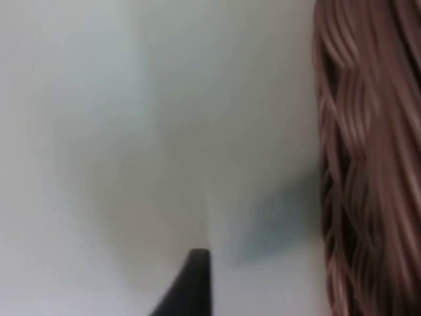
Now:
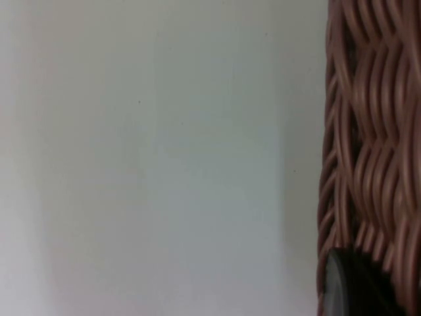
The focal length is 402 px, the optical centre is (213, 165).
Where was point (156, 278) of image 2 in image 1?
out of view
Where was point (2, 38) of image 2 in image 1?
out of view
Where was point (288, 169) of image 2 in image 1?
out of view
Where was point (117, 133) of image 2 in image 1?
out of view
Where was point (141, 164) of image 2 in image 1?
out of view
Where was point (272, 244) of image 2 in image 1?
out of view
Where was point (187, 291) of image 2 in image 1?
out of view
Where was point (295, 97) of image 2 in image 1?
out of view
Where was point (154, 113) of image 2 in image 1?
out of view
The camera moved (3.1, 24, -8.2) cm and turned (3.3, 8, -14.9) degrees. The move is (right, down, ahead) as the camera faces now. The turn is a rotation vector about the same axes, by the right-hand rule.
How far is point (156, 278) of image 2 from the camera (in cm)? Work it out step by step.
Match in image 1: out of view, so can't triangulate
Estimated depth ≈ 26.2 cm
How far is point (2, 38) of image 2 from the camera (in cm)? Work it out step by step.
Match in image 1: out of view, so can't triangulate
Estimated depth ≈ 21.3 cm
